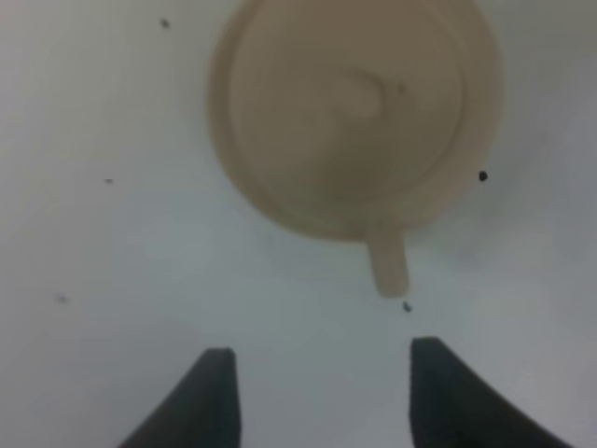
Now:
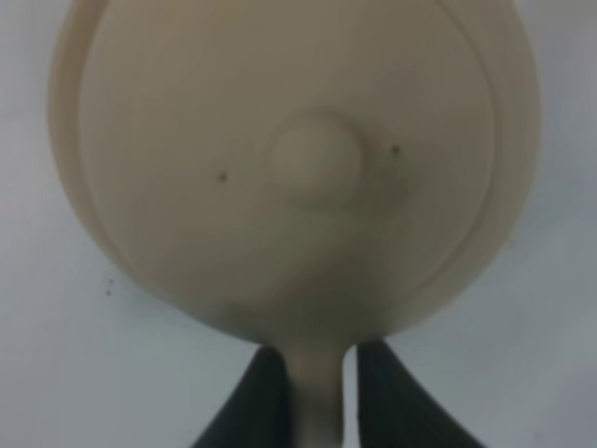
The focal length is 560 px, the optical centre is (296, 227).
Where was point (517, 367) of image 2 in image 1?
[576, 237]
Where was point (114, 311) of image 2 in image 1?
[278, 263]
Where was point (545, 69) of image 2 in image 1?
[523, 19]
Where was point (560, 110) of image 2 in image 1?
[544, 43]
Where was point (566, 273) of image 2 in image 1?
[591, 157]
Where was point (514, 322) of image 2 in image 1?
[562, 204]
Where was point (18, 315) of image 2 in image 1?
[222, 279]
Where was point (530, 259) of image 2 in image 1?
[558, 155]
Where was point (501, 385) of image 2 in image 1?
[567, 255]
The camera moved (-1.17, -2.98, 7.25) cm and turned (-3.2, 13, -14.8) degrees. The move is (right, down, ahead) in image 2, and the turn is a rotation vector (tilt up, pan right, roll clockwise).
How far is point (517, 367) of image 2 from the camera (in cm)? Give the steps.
In image 1: (576, 237)
Lens distortion: small
Corrected for the turn = (576, 237) rotated by (3.2, -13, 14.8) degrees = (425, 256)
Disparity in y = 256 - 367 = -111 px
Pixels from centre = 256 - 227 = 29 px
Depth = (focal length * move down - pixels from centre * move ahead) / disparity = (560 * (-2.98) - 29 * 7.25) / (-111) = (-1668.8 - 210.25) / (-111) = -1879.05 / (-111) = 16.9 cm
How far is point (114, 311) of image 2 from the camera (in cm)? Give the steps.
In image 1: (278, 263)
Lens distortion: small
Corrected for the turn = (278, 263) rotated by (3.2, -13, 14.8) degrees = (144, 210)
Disparity in y = 210 - 311 = -101 px
Pixels from centre = 210 - 227 = -17 px
Depth = (focal length * move down - pixels from centre * move ahead) / disparity = (560 * (-2.98) - (-17) * 7.25) / (-101) = (-1668.8 - (-123.25)) / (-101) = -1545.55 / (-101) = 15.3 cm
